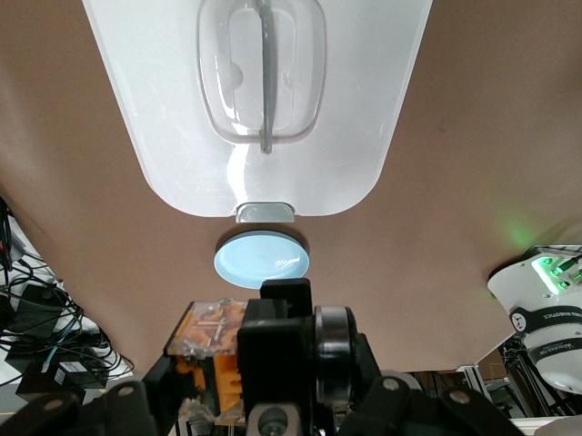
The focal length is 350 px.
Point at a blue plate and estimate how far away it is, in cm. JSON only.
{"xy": [257, 256], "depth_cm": 69.3}
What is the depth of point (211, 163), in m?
0.335
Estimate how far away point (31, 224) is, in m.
0.601
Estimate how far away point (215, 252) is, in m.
0.683
